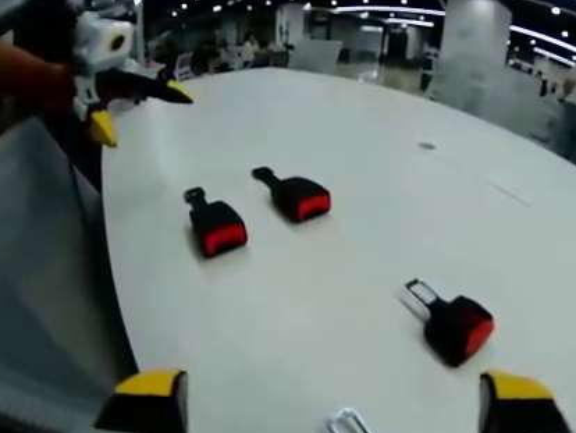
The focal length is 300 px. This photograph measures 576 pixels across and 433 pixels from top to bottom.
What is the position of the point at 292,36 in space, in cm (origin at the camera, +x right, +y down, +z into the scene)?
(-0.6, -359.5, 509.1)

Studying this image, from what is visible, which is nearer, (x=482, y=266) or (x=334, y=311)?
(x=334, y=311)

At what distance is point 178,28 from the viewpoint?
4.557 meters

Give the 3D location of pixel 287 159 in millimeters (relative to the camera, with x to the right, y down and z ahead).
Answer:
(-2, -97, 492)

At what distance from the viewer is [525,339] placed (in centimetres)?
18.7

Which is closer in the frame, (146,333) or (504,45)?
(146,333)

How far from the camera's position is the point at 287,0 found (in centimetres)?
468.5

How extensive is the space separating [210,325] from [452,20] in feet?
18.586

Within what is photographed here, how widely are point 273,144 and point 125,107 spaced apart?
0.905 m

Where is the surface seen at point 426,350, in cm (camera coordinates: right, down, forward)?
(10.8, 10.4, 19.5)

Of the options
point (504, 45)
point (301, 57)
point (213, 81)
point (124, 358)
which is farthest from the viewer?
point (504, 45)

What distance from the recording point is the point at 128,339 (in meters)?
0.212

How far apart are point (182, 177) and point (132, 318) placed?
269 mm

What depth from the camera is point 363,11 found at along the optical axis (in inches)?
180.99

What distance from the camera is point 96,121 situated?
260mm

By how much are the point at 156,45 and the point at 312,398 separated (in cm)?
617.5

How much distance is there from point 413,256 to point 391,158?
27.0cm

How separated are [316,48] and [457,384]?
6.055 feet

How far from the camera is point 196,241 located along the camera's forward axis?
316 mm

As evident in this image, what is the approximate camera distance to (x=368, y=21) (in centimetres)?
467.9

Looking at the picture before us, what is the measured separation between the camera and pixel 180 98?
36.9 cm

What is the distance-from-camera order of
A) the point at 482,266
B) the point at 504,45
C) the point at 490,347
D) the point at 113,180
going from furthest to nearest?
the point at 504,45, the point at 113,180, the point at 482,266, the point at 490,347
